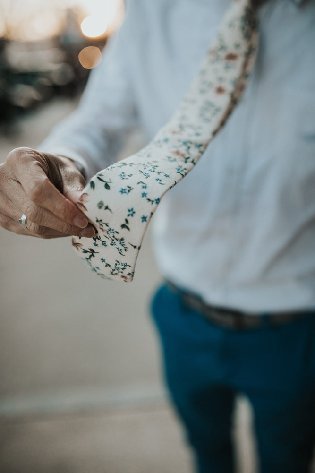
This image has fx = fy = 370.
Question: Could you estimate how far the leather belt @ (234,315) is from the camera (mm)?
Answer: about 644 millimetres

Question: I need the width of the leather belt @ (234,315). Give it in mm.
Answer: about 30 millimetres

